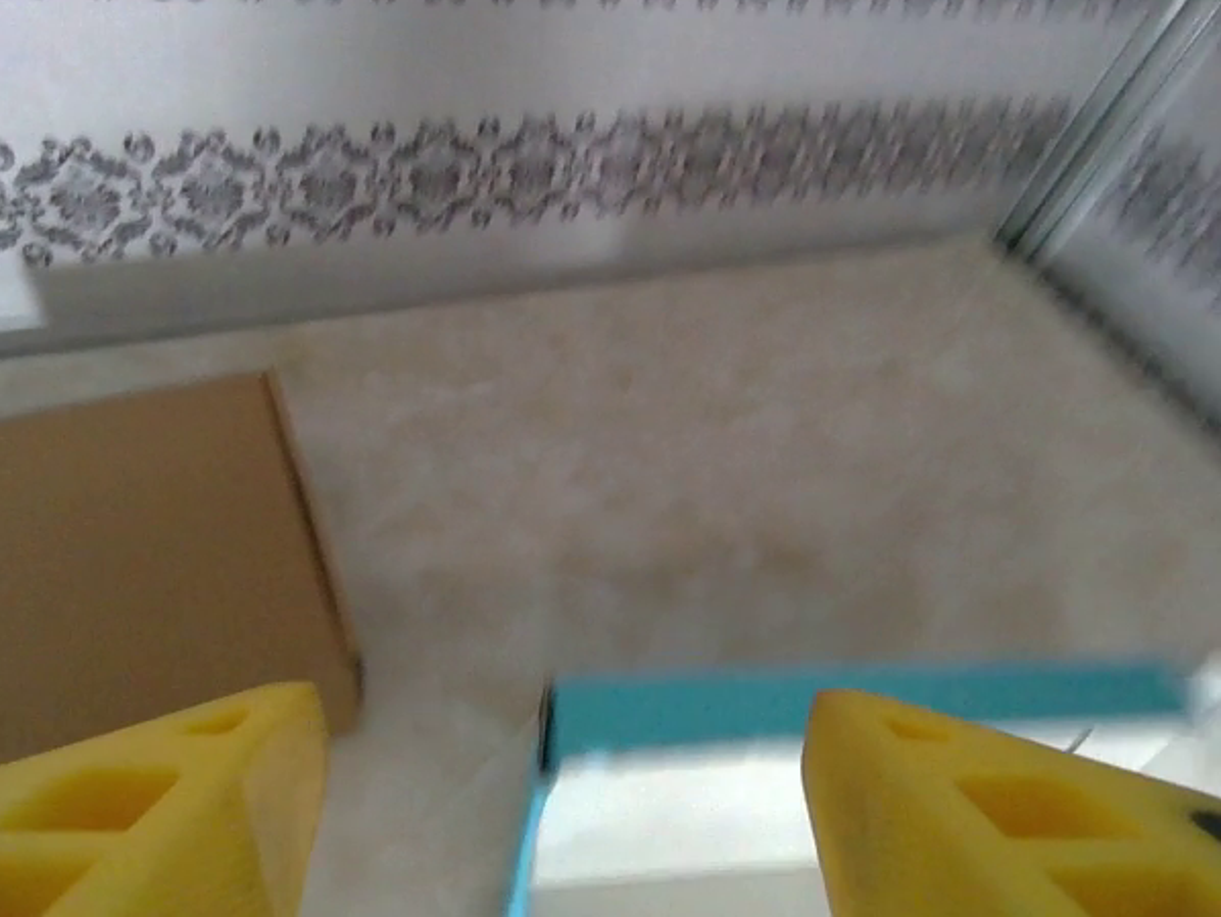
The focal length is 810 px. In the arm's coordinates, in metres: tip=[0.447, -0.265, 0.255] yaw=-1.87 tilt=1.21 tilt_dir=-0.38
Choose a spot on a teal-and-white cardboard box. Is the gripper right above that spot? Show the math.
Teal-and-white cardboard box: at (668, 809)
Where the gripper would land: below the image
Offset right in the image ≈ 0.073 m
Offset up in the image ≈ 0.052 m
Image right, in the arm's axes = (cos(yaw), sin(yaw)) = (cos(-1.87), sin(-1.87)) = (-0.295, -0.956)
Image up, in the arm's axes = (-sin(yaw), cos(yaw)) = (0.956, -0.295)
Move = offset right × image right + offset up × image up = 0.073 × (-0.295, -0.956) + 0.052 × (0.956, -0.295) = (0.028, -0.085) m
Goal = tip + move = (0.447, -0.265) + (0.028, -0.085) = (0.475, -0.350) m
Distance to move = √(0.028² + (-0.085)²) = 0.089 m
Lined up (within 0.02 m)? 0.089 ≥ 0.02, so no
